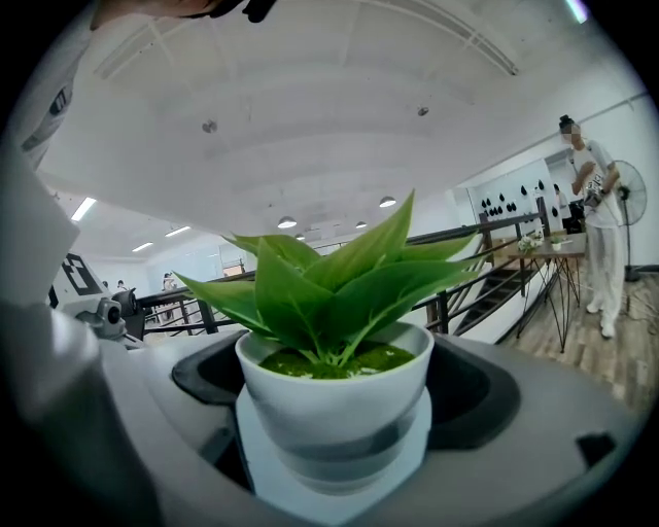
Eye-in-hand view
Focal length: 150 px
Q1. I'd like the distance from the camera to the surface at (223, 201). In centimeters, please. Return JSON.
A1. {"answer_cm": 363}

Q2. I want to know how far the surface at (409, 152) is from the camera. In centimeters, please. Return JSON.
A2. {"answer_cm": 374}

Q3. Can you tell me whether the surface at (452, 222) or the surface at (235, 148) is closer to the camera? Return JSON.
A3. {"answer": "surface at (235, 148)"}

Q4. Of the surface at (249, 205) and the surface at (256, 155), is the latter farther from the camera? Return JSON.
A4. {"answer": false}

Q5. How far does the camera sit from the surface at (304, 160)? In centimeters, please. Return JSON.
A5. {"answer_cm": 362}

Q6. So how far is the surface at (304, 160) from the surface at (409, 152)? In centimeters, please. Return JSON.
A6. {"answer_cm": 302}

